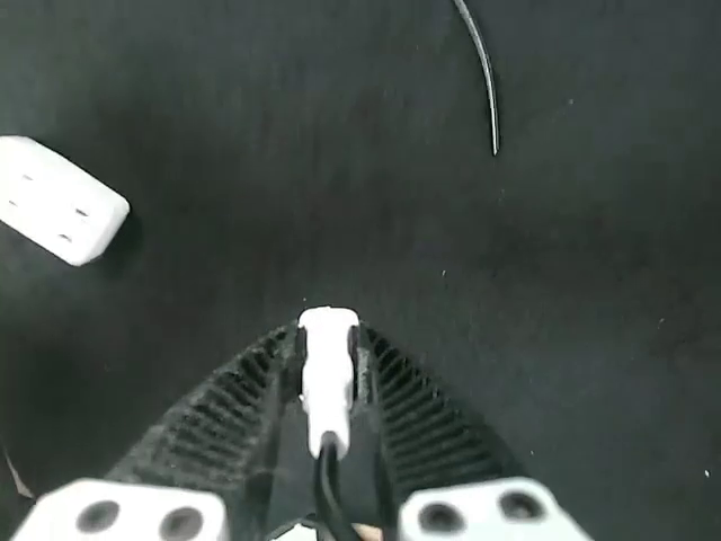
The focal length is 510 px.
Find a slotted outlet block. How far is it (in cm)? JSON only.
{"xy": [58, 214], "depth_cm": 19.9}
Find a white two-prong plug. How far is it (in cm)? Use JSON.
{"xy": [328, 377], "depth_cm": 12.1}
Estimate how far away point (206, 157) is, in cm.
20.5
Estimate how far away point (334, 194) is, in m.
0.21
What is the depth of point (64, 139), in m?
0.20
